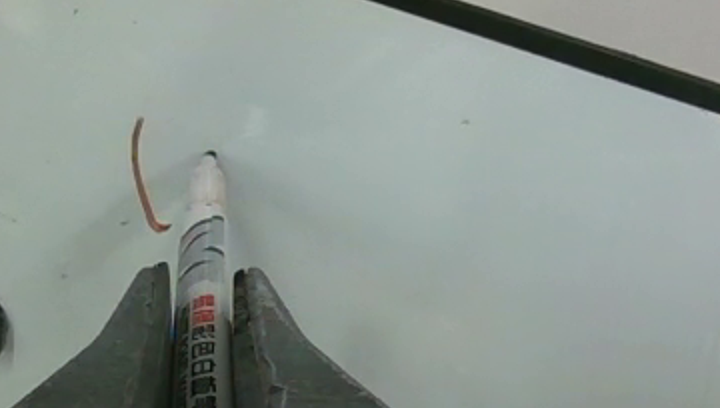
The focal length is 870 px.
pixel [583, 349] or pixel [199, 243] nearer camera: Pixel [199, 243]
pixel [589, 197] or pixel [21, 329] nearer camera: Pixel [589, 197]
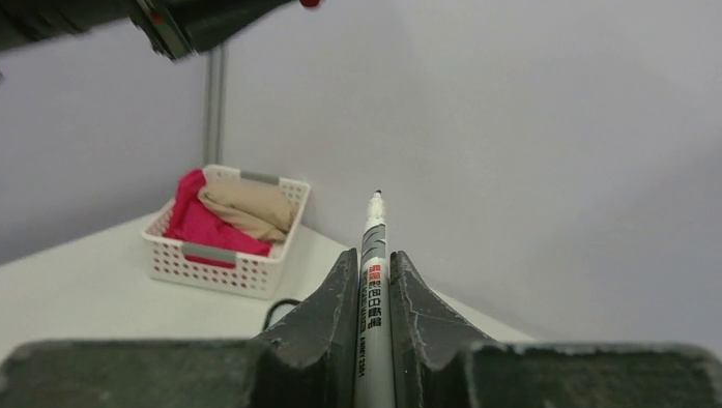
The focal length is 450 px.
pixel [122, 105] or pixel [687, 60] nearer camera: Pixel [687, 60]
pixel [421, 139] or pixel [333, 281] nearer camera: Pixel [333, 281]
